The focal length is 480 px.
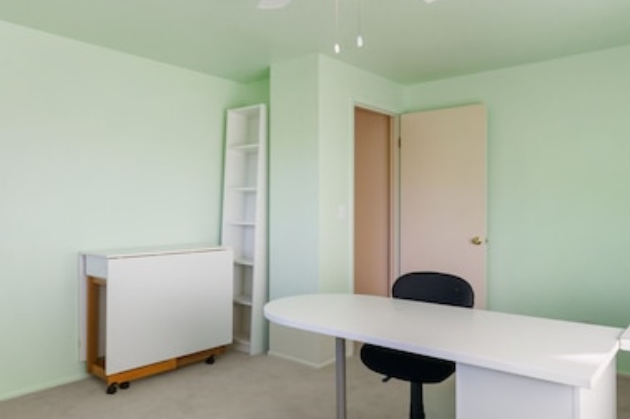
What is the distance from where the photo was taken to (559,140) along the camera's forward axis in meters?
3.72

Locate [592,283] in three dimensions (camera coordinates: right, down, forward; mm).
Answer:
(1993, 534, 3580)

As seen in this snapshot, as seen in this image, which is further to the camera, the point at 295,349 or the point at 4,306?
the point at 295,349

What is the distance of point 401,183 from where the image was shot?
173 inches

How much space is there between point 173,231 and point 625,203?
332cm

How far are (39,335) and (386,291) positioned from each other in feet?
9.47

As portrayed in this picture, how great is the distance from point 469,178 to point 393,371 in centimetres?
235

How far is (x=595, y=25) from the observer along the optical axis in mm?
3049

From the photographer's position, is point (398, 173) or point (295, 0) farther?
point (398, 173)

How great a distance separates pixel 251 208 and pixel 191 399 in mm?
1714

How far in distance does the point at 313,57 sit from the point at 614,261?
2593 millimetres

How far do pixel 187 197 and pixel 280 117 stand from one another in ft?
3.30

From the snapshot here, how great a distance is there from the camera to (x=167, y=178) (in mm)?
3780

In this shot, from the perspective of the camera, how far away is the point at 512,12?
281 cm

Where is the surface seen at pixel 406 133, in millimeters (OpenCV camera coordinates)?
(807, -678, 4361)

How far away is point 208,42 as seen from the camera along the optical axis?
10.6ft

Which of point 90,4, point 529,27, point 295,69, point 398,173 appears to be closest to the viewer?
point 90,4

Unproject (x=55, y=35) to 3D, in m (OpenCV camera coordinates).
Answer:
(-1.70, -1.14, 3.07)

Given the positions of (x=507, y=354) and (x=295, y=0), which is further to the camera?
(x=295, y=0)

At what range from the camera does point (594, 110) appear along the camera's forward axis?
3.57m

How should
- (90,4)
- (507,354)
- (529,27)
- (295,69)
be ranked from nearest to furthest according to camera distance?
(507,354)
(90,4)
(529,27)
(295,69)

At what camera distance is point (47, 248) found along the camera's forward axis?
308cm

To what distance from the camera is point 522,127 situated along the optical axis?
12.7 ft
